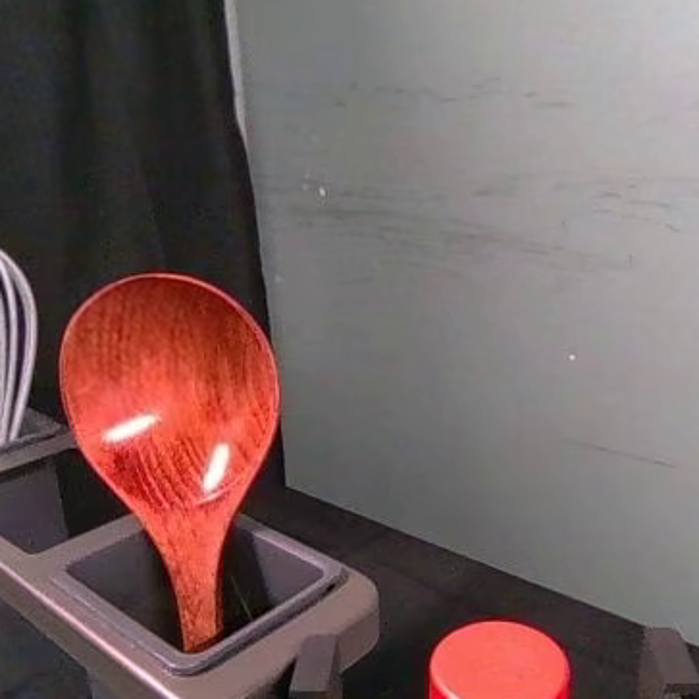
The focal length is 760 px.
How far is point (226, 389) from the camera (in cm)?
22.4
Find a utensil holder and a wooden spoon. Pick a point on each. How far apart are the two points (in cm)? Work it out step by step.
Utensil holder: at (8, 555), depth ~ 20.9 cm
Wooden spoon: at (174, 393), depth ~ 22.6 cm
Gap in the image plane ~ 6.0 cm
Depth gap = 22.6 - 20.9 = 1.7 cm
Total distance = sqrt(gap in the image plane**2 + depth gap**2) = sqrt(6.0**2 + 1.7**2) = 6.2 cm
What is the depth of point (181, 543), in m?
0.213
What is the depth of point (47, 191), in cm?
81.4
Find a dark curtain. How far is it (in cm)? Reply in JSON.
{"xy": [35, 68], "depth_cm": 77.2}
